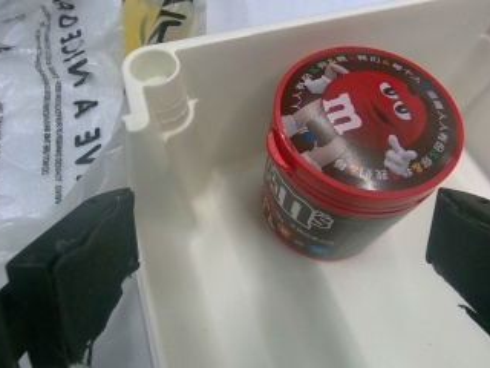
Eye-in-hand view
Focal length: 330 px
Quick check: width of the cartoon lid? Measure in millimeters. Tell me briefly.
To grasp the cartoon lid, the gripper must open about 61 mm.

What is the depth value of the cartoon lid? Measure in millimeters. Tell me briefly.
The cartoon lid appears at a camera distance of 108 mm.

